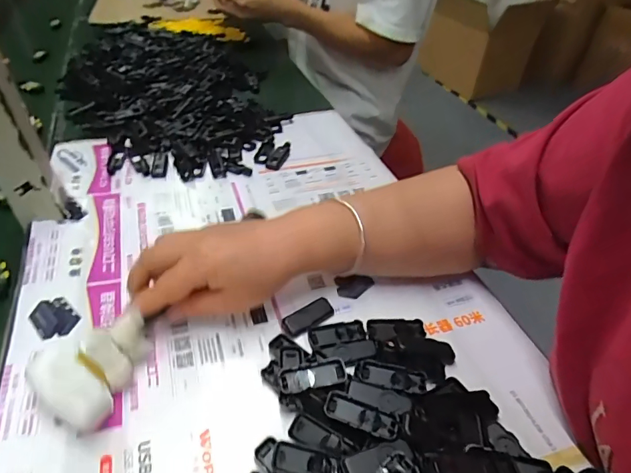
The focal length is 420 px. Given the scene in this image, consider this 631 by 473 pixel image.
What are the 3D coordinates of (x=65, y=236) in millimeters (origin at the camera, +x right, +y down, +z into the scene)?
(-243, 0, 389)

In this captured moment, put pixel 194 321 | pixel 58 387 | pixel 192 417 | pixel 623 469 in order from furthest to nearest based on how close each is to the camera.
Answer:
pixel 194 321
pixel 192 417
pixel 58 387
pixel 623 469

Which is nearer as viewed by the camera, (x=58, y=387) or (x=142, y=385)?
(x=58, y=387)

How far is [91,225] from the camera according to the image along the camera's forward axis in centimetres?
40.9

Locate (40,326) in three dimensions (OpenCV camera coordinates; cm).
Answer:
(-22.1, 7.2, 32.0)

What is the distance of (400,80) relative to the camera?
91.6 cm

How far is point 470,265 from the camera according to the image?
15.23 inches

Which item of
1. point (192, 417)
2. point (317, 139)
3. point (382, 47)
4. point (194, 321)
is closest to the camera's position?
point (192, 417)

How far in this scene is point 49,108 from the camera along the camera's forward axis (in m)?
0.629

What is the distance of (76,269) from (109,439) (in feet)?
0.539

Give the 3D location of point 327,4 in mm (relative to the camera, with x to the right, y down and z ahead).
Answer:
(23, -469, 854)

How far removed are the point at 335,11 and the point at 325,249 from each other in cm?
68.2

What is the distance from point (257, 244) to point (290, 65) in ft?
1.782

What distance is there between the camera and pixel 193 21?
97.5cm

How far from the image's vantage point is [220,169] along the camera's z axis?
49.7cm

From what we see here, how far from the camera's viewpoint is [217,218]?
444 mm

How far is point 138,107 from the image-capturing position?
57.8 centimetres

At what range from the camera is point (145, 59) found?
71.7 centimetres

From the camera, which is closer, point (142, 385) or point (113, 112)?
point (142, 385)

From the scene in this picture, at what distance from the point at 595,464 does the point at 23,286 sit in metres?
0.441

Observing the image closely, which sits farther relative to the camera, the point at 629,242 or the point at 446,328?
the point at 446,328

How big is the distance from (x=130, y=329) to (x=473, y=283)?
0.968 ft

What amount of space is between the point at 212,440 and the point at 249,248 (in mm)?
133
